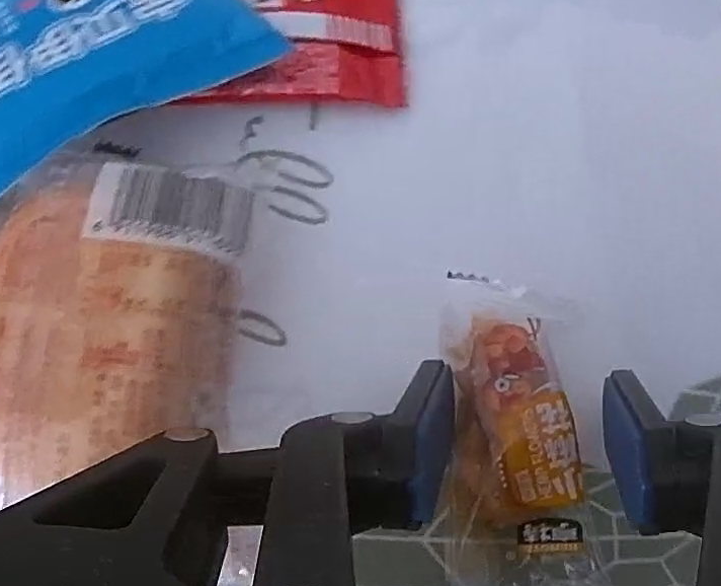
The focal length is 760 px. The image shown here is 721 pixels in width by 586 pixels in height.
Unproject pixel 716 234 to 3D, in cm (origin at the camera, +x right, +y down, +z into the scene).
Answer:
(9.8, -1.5, 19.4)

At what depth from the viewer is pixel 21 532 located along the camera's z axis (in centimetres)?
7.5

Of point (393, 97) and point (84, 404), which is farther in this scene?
point (393, 97)

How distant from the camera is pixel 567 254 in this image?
0.191 metres

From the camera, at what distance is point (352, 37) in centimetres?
21.0

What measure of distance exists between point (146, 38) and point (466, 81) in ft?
0.306

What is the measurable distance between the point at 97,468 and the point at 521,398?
3.19 inches

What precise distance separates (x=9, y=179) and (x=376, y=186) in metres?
0.095

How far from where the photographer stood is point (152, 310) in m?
0.148

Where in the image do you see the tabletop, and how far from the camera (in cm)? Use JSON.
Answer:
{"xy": [624, 104], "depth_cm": 21.4}

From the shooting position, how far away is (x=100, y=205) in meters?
0.158

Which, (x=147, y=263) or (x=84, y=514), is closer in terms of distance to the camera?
(x=84, y=514)

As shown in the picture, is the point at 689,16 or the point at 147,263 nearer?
the point at 147,263

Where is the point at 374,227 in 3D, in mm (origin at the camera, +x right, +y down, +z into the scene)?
(3, -17, 194)

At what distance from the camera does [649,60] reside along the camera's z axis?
0.223 m

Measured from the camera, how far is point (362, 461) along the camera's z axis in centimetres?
10.1

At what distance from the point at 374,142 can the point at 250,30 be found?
46 mm

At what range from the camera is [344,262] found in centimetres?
18.9
